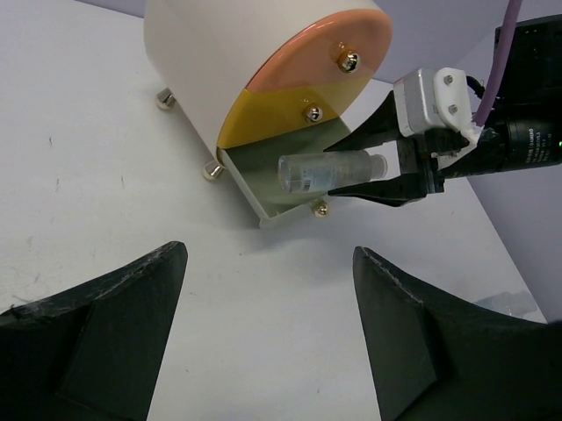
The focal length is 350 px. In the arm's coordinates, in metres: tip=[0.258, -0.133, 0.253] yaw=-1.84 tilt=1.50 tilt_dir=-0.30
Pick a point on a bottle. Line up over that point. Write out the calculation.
Bottle: at (307, 173)
Spot straight below the gripper: (156, 359)
Offset right in the picture ~ 0.085 m
Offset up in the picture ~ 0.156 m
Picture right, in the arm's axes = (cos(yaw), sin(yaw)) = (cos(-1.84), sin(-1.84)) = (-0.266, -0.964)
Picture up, in the arm's axes = (-sin(yaw), cos(yaw)) = (0.964, -0.266)
Move = offset right * picture right + offset up * picture up = 0.085 * (-0.266, -0.964) + 0.156 * (0.964, -0.266) = (0.128, -0.123) m
New position = tip + move = (0.258, -0.133) + (0.128, -0.123) = (0.386, -0.256) m
Length of the move = sqrt(0.128**2 + (-0.123)**2) = 0.178 m
Lined up to begin with (within 0.02 m)? 0.178 >= 0.02, so no
